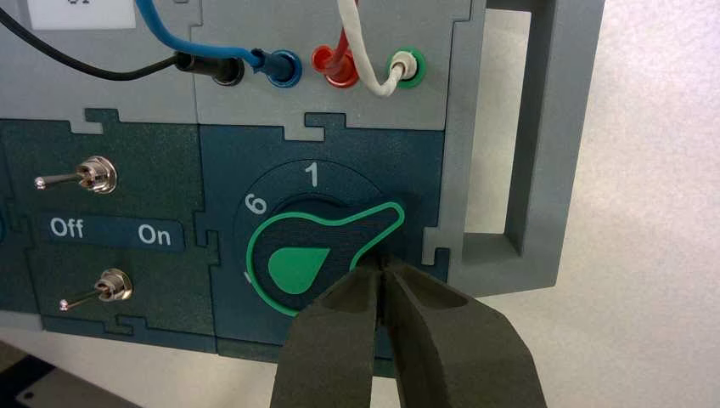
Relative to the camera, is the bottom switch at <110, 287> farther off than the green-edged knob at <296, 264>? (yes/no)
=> Yes
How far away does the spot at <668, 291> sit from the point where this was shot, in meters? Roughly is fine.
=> Somewhere near 0.22 meters.
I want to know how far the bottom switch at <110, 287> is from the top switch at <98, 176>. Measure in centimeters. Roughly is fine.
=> That's roughly 5 centimeters.
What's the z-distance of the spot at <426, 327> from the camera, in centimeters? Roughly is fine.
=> About 8 centimeters from the camera.
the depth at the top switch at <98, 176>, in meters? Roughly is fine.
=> Approximately 0.15 meters.
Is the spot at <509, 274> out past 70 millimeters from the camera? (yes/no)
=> Yes
